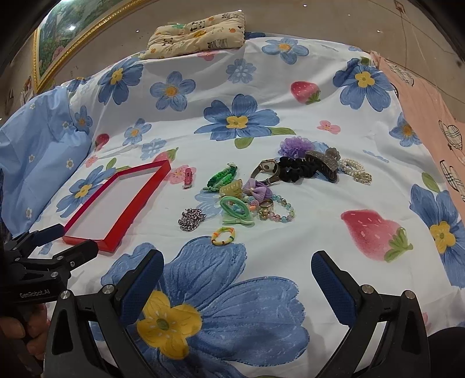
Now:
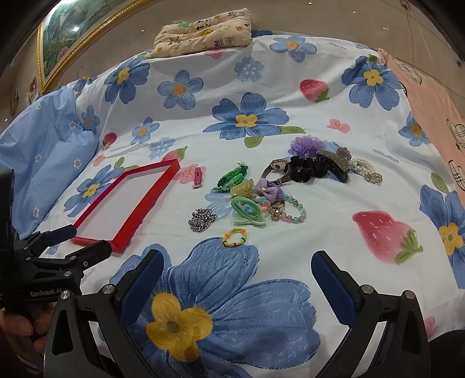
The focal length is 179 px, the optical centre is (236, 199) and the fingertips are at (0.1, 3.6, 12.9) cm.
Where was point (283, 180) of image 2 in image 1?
[271, 180]
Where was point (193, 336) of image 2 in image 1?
[182, 333]
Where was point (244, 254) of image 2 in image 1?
[232, 252]
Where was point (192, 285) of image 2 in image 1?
[181, 283]
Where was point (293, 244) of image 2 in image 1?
[281, 242]
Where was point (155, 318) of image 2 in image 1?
[145, 315]
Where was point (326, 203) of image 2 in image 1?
[314, 202]
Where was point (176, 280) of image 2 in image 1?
[165, 277]
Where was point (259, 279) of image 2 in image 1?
[247, 276]
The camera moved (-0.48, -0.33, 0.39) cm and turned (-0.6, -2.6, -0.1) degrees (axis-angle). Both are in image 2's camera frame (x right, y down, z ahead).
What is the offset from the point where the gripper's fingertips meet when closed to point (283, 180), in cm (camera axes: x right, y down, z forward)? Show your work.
Same point in image 1: (271, 180)
Lens distortion: small
Without the rotation = (271, 180) rotated by (0.6, 2.6, 0.1) degrees = (280, 178)
Parallax in x = 280 - 283 = -3 px, too small to triangulate
Estimated depth ≈ 30.5 cm
Right of the camera ≈ 8.2 cm
Down from the camera ≈ -3.4 cm
Offset = (right, down, depth) - fingertips = (8.2, -3.4, 30.5) - (0.1, 3.6, 12.9) = (8.1, -7.0, 17.6) cm
Between the fingers? no
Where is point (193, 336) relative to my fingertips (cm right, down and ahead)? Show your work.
Same point in image 1: (182, 333)
Lens distortion: too large to triangulate
Estimated depth ≈ 13.6 cm
Right of the camera ≈ -4.3 cm
Down from the camera ≈ 13.6 cm
Offset = (right, down, depth) - fingertips = (-4.3, 13.6, 13.6) - (0.1, 3.6, 12.9) = (-4.4, 10.0, 0.7) cm
Between the fingers? no
